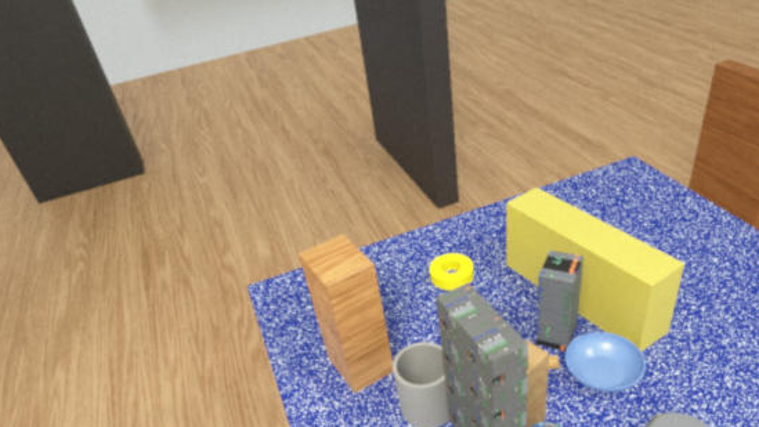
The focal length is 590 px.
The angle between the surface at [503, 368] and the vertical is 0°.
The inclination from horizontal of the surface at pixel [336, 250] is 0°.
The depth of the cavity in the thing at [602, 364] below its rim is 0.022 m.
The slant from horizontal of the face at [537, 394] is 90°.
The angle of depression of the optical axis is 33°.
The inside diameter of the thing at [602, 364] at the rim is 0.091 m.
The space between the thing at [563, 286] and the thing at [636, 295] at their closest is 0.020 m.
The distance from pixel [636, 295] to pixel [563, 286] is 0.091 m.
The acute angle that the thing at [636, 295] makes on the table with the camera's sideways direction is 57°.
